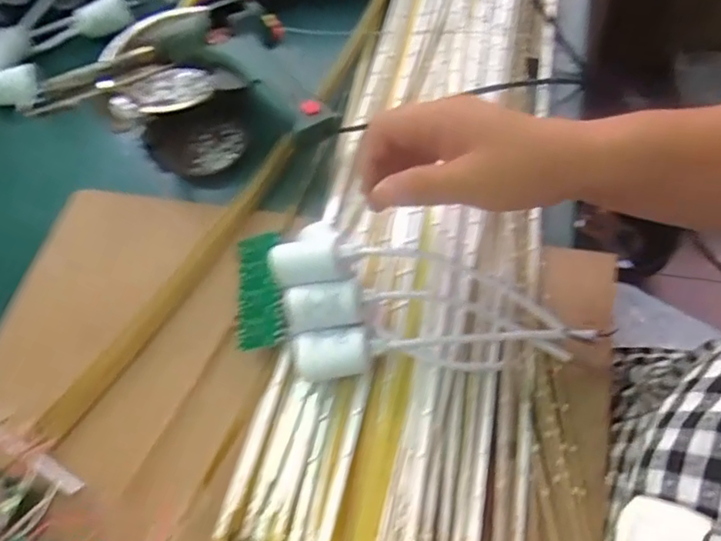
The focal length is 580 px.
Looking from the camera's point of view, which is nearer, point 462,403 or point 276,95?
point 462,403

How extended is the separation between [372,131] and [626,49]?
1.287 metres

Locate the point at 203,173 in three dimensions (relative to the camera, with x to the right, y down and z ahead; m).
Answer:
(-0.131, -0.082, 0.499)

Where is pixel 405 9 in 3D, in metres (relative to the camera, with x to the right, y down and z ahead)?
(0.041, -0.234, 0.518)

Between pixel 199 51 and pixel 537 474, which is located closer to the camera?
pixel 537 474

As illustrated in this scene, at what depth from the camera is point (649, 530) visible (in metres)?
0.218

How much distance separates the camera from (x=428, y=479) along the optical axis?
33.1 cm

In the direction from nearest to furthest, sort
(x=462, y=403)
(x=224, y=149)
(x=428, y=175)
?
(x=428, y=175), (x=462, y=403), (x=224, y=149)

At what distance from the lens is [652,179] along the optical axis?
303mm

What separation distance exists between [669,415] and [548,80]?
1.021ft

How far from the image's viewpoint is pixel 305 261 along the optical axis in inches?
13.88

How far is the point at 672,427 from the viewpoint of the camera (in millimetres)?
232

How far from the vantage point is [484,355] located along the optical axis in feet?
1.195

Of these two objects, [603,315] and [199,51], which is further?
[199,51]

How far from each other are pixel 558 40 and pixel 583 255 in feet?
0.672

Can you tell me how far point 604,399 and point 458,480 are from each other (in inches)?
4.37

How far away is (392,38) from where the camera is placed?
49.9 centimetres

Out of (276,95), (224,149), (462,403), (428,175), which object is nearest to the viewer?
(428,175)

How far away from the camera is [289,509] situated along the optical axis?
0.341 metres

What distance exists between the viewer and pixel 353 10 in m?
0.581

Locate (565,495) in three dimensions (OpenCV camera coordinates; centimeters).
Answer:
(11.8, 12.9, 32.4)

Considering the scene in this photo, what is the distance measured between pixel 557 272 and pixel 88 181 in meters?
0.403

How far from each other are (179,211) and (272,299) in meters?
0.149
